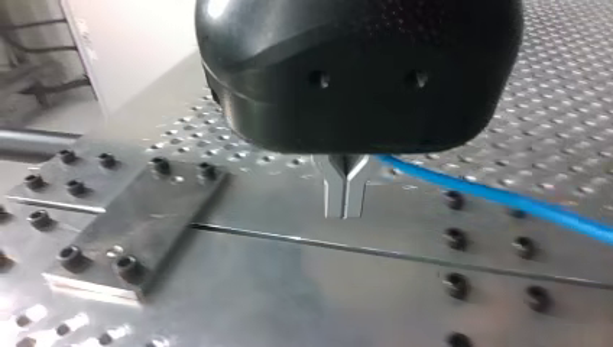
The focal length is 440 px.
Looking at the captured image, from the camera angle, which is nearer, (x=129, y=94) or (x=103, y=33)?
(x=103, y=33)

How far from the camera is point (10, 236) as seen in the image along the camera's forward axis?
0.23 meters

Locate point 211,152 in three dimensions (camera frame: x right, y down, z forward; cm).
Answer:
(-6.6, -2.3, 29.0)

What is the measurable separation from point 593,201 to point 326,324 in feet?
0.52

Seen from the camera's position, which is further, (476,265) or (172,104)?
(172,104)

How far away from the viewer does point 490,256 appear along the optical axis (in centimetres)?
20.0

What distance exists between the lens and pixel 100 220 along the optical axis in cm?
22.8

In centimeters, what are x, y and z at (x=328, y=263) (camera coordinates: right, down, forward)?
(0.8, 3.5, 20.1)

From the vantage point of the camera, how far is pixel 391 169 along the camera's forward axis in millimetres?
263

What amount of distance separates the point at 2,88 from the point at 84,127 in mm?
332

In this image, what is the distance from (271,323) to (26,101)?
7.032 ft

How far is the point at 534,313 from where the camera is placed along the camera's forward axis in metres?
0.17

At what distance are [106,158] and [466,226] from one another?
0.22 m

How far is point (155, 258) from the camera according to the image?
0.667 ft

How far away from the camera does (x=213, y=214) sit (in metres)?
0.23

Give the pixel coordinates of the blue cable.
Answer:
[493, 197]

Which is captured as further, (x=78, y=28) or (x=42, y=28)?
(x=42, y=28)

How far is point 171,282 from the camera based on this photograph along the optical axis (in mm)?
196
